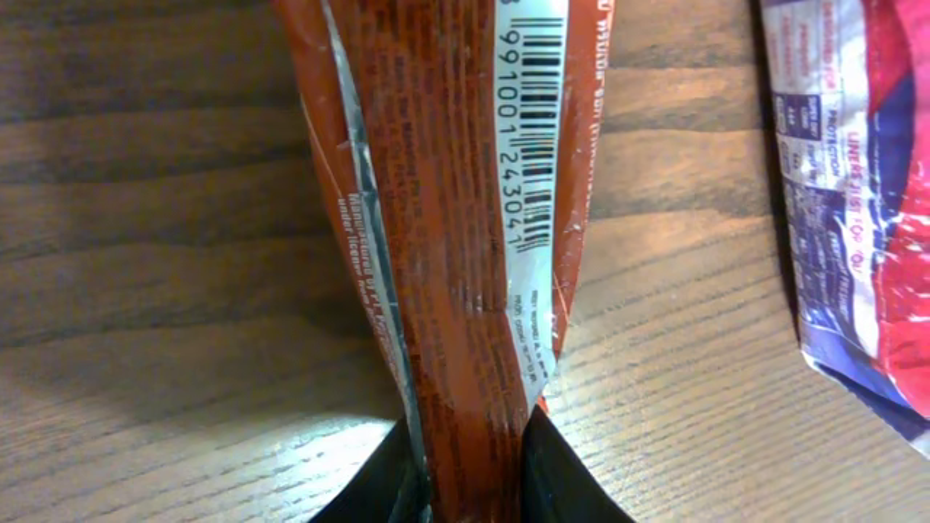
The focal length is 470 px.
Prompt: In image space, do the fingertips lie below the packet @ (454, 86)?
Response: yes

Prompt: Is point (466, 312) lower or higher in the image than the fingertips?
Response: higher

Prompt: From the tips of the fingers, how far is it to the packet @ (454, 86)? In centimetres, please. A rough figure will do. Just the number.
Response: 7

